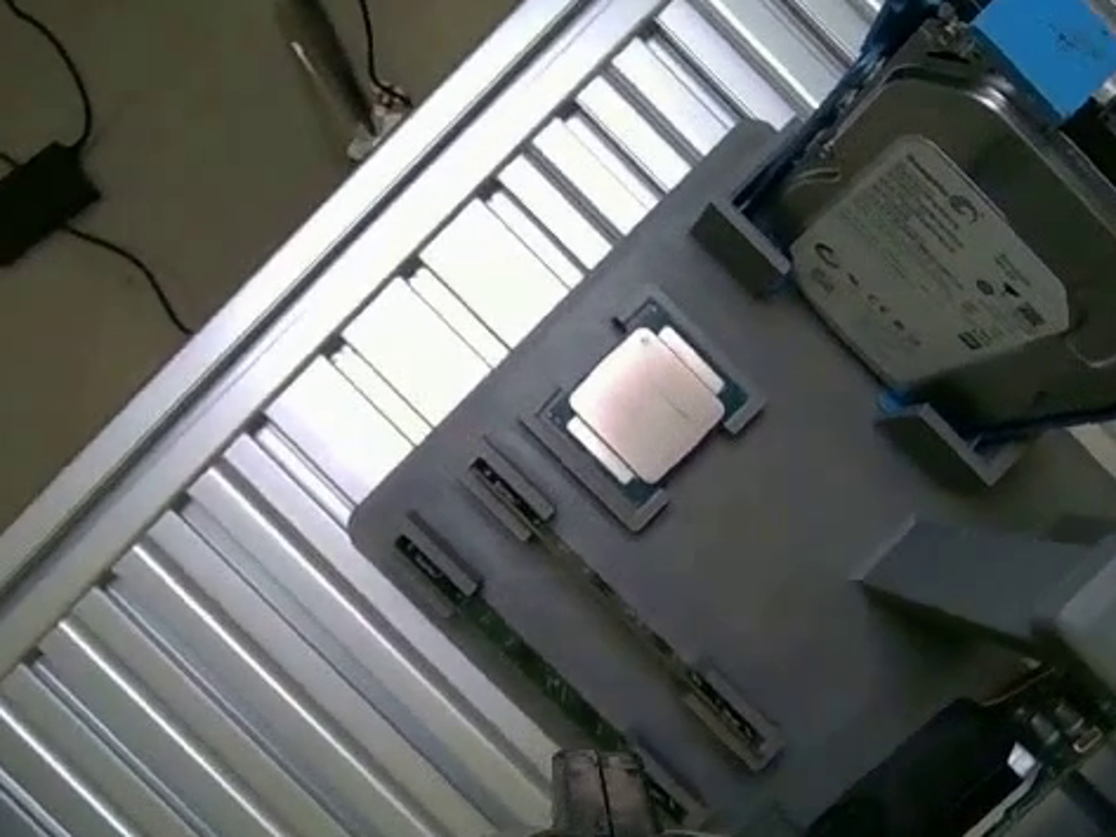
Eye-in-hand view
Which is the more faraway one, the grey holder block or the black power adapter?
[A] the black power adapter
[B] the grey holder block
A
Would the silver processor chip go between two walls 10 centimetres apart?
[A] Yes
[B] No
A
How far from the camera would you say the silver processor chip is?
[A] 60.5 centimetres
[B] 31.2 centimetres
B
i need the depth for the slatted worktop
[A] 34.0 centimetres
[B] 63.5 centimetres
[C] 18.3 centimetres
A
